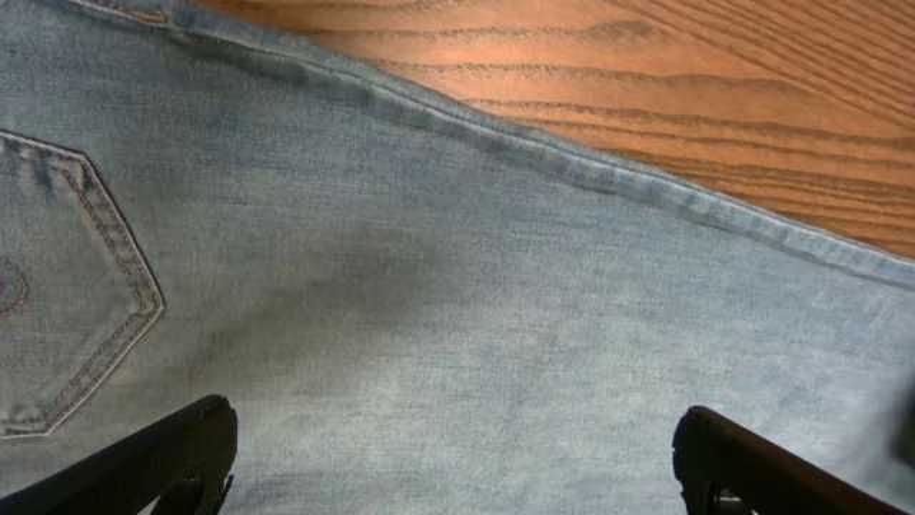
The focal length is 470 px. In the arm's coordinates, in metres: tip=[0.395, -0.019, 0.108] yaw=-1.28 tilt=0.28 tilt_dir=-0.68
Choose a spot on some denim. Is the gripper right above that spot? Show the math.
Denim: pixel (431, 288)
Spot straight below the gripper: (395, 259)
Offset right in the picture ≈ 0.017 m
Offset up in the picture ≈ -0.014 m
Picture right, in the arm's axes = (cos(yaw), sin(yaw)) = (cos(-1.28), sin(-1.28)) = (0.287, -0.958)
Picture up, in the arm's axes = (-sin(yaw), cos(yaw)) = (0.958, 0.287)
Move = offset right × picture right + offset up × picture up = 0.017 × (0.287, -0.958) + (-0.014) × (0.958, 0.287) = (-0.009, -0.020) m
Target = tip + move = (0.395, -0.019) + (-0.009, -0.020) = (0.386, -0.039) m
Length of the move = √((-0.009)² + (-0.020)²) = 0.022 m
Lined up (within 0.02 m)? 0.022 ≥ 0.02, so no
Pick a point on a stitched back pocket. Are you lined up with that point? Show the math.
Stitched back pocket: pixel (72, 288)
Spot straight below the gripper: (395, 259)
Offset right in the picture ≈ -0.125 m
Offset up in the picture ≈ -0.004 m
Picture right, in the arm's axes = (cos(yaw), sin(yaw)) = (cos(-1.28), sin(-1.28)) = (0.287, -0.958)
Picture up, in the arm's axes = (-sin(yaw), cos(yaw)) = (0.958, 0.287)
Move = offset right × picture right + offset up × picture up = -0.125 × (0.287, -0.958) + (-0.004) × (0.958, 0.287) = (-0.040, 0.119) m
Target = tip + move = (0.395, -0.019) + (-0.040, 0.119) = (0.355, 0.100) m
Length of the move = √((-0.040)² + 0.119²) = 0.126 m
Lined up (within 0.02 m)? 0.126 ≥ 0.02, so no
